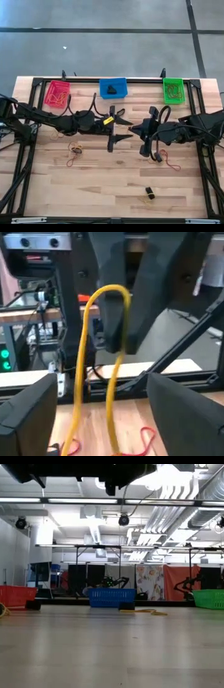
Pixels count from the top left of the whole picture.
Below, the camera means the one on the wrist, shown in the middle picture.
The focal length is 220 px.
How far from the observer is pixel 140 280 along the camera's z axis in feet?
0.293

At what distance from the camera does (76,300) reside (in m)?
0.466

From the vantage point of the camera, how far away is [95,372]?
53.5 cm

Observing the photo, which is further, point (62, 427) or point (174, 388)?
point (62, 427)

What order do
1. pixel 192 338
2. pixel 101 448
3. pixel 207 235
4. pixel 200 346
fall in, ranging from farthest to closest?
pixel 200 346
pixel 192 338
pixel 101 448
pixel 207 235

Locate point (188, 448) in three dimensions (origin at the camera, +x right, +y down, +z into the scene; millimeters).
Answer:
(25, 34, 76)

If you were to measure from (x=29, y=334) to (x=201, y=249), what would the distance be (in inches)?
102.92

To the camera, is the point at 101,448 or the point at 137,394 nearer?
the point at 101,448

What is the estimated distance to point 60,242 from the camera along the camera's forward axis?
0.137m

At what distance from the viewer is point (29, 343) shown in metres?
2.413

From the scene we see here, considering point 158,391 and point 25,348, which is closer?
point 158,391

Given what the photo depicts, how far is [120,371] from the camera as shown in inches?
25.47

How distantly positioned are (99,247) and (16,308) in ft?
5.279

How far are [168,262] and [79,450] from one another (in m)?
0.390

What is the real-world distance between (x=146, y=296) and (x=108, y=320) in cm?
1.7

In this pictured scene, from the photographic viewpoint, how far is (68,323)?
1.534 feet

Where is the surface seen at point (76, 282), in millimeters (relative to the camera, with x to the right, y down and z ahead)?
(-22, -38, 138)

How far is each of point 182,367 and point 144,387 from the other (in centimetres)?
18.4

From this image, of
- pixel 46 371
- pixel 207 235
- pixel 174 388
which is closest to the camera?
pixel 174 388

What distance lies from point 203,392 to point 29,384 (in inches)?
17.20

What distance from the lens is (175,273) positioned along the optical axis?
12.7cm

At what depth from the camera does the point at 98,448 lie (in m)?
0.405

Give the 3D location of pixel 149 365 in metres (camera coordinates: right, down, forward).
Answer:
(0.108, 0.065, 0.685)
